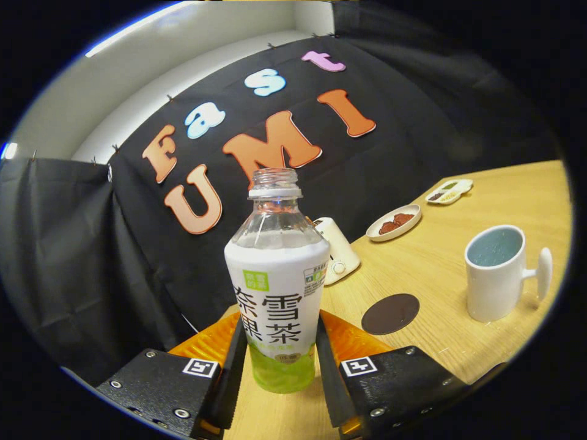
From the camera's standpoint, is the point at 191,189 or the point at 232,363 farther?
the point at 191,189

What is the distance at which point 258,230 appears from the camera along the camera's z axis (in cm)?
9.6

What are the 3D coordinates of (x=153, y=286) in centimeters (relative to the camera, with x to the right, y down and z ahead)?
(-62.8, 34.1, 69.2)

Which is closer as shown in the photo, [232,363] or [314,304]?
[232,363]

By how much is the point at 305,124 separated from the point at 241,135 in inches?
10.46

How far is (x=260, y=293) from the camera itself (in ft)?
0.296

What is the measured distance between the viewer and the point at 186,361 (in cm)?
5.9

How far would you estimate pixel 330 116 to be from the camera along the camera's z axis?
717 mm

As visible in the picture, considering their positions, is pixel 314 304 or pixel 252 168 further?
pixel 252 168

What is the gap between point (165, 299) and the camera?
70.4 centimetres

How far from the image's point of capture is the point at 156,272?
29.58 inches

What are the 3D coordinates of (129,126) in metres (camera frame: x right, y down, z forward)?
(-1.285, -0.891, 1.019)

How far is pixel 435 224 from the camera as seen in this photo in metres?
0.371

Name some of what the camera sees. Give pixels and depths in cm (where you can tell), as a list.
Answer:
- small oval plate (394, 222): 48.3 cm
- white cup (495, 272)
- wooden table (460, 288)
- dark round coaster (391, 314): 21.0 cm
- little divided dish (450, 190): 43.1 cm
- juice bottle (277, 288): 8.8 cm

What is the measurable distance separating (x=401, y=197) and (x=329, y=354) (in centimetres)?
76.0

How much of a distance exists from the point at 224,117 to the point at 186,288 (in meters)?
0.910

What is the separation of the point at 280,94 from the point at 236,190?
551 mm

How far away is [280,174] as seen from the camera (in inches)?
3.90
